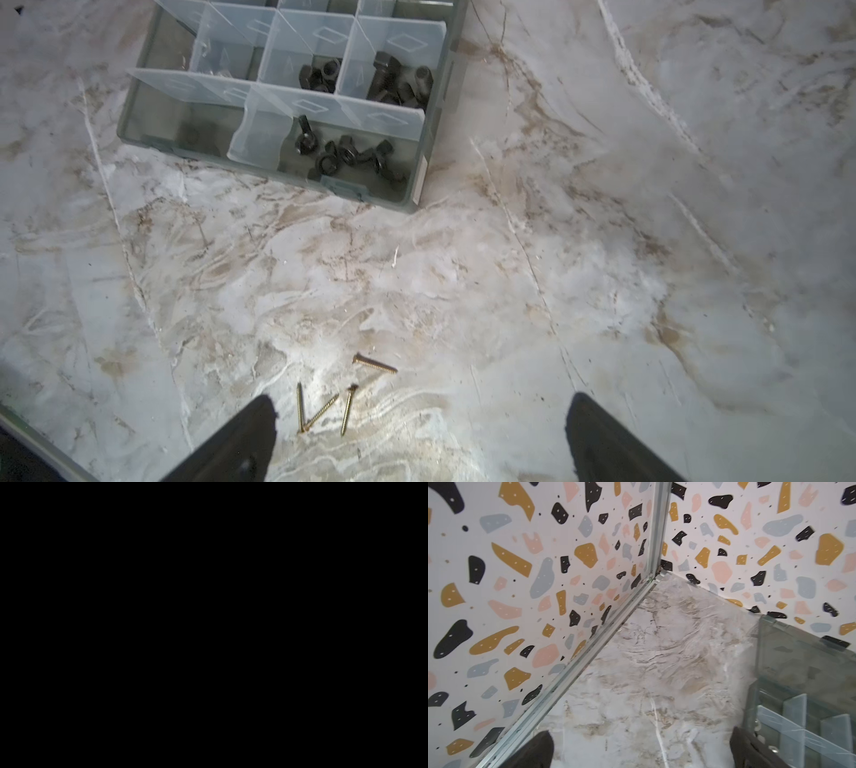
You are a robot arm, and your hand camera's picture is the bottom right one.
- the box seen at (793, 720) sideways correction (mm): 281 to the right
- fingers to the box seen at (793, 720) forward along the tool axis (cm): 17.0
